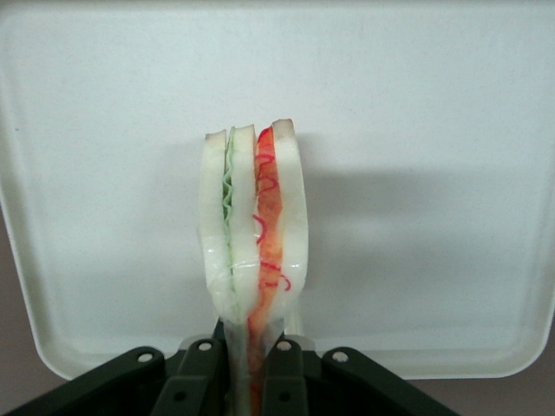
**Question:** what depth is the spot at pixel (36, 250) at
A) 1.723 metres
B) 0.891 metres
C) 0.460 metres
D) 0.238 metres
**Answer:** D) 0.238 metres

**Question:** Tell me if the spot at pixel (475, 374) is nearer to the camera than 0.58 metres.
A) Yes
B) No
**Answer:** A) Yes

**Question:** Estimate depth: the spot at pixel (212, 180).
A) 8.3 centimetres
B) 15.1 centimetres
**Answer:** B) 15.1 centimetres

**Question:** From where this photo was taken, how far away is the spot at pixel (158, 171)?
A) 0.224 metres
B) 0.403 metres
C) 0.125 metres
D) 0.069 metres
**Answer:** A) 0.224 metres

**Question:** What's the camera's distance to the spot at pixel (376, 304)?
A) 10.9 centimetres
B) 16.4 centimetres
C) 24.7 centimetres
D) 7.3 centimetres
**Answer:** C) 24.7 centimetres

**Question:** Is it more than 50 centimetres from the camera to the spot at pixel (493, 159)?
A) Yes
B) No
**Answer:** B) No

